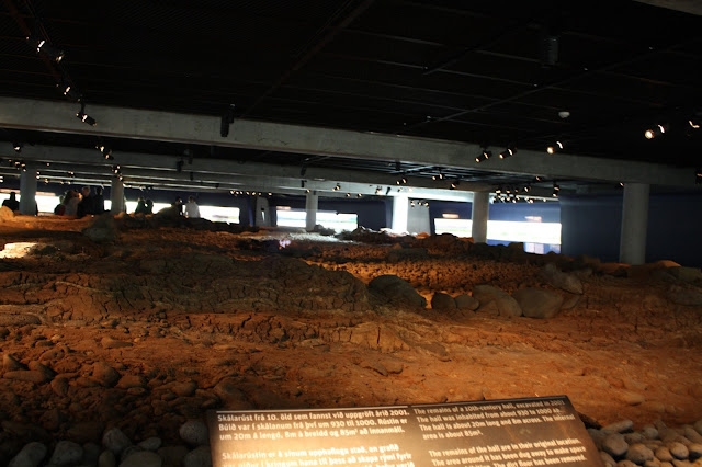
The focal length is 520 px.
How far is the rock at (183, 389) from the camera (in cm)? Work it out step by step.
Opposite edges: (171, 389), (196, 388)
Real size ≈ 24.2 cm
Size in pixels = sqrt((196 - 171)^2 + (389 - 388)^2) = 25 px
Depth = focal length * real size / size in pixels = 520 * 24.2 / 25 = 503.4 cm
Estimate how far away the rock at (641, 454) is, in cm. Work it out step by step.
Opposite edges: (624, 456), (654, 456)
Real size ≈ 26.2 cm
Size in pixels = 654 - 624 = 30 px
Depth = focal length * real size / size in pixels = 520 * 26.2 / 30 = 454.1 cm
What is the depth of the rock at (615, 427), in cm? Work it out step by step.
Opposite edges: (602, 430), (633, 422)
Real size ≈ 31.9 cm
Size in pixels = sqrt((633 - 602)^2 + (430 - 422)^2) = 32 px
Depth = focal length * real size / size in pixels = 520 * 31.9 / 32 = 518.4 cm
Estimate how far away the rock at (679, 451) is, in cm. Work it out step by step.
Opposite edges: (669, 450), (689, 450)
Real size ≈ 17.5 cm
Size in pixels = 689 - 669 = 20 px
Depth = focal length * real size / size in pixels = 520 * 17.5 / 20 = 455.0 cm
